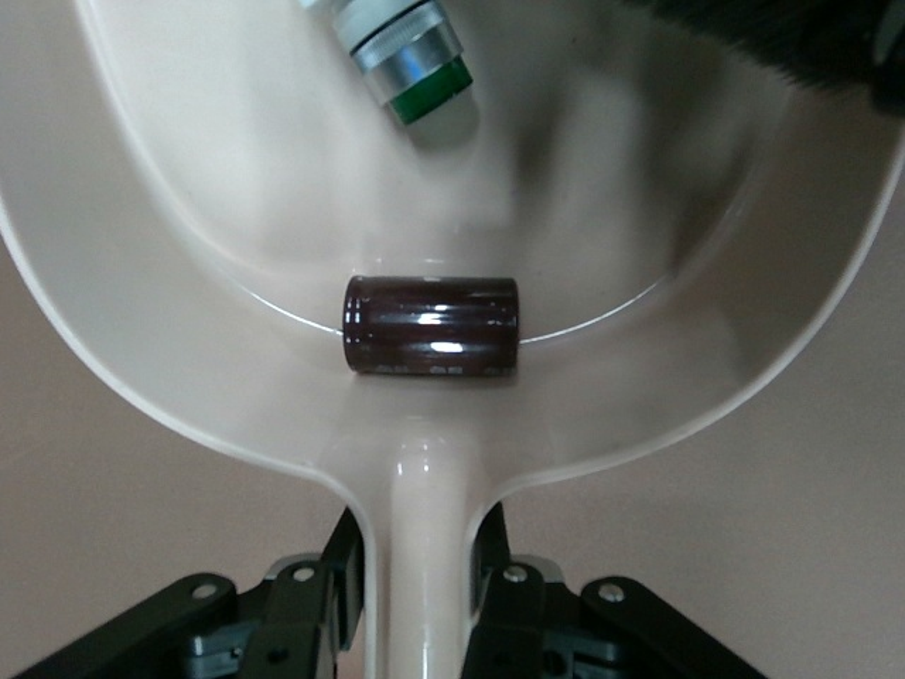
Query: open gripper how much for the dark maroon cylinder? Answer in a sentence.
Result: I'd put it at 1.2 inches.
Query: Tell me the distance from the viewpoint to the dark maroon cylinder. Tell me briefly.
Result: Somewhere near 6.7 inches.
Query: Tell me the distance from the viewpoint to the white-and-green switch. Answer in a sentence.
Result: It's 5.9 inches away.
Query: Now find how far the white-and-green switch at (410,65) is from the dark maroon cylinder at (431,328). Answer in a sentence.
Result: I'd say 2.9 inches.
